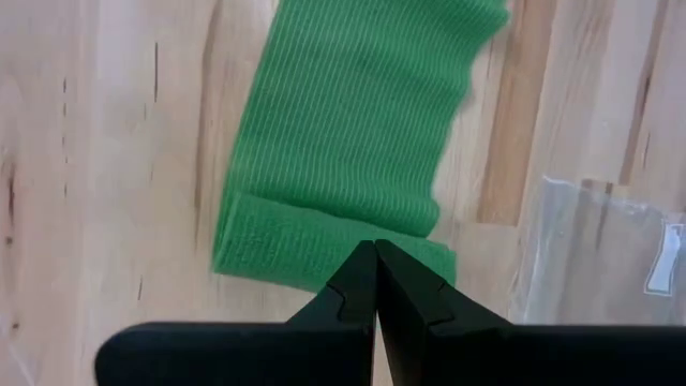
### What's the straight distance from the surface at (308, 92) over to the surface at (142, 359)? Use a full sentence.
The estimated distance from the surface at (142, 359) to the surface at (308, 92) is 141 mm.

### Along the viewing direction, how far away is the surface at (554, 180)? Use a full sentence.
The surface at (554, 180) appears at a camera distance of 210 mm.

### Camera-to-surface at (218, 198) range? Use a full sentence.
The estimated depth of the surface at (218, 198) from the camera is 155 mm.

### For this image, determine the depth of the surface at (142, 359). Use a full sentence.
The camera is separated from the surface at (142, 359) by 34 mm.

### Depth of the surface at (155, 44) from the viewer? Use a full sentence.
The camera is separated from the surface at (155, 44) by 140 mm.

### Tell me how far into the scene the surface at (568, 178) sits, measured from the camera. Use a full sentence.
The range from the camera to the surface at (568, 178) is 212 mm.

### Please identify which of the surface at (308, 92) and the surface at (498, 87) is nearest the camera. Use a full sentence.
Comparing the surface at (308, 92) and the surface at (498, 87), the smaller distance from the camera belongs to the surface at (308, 92).

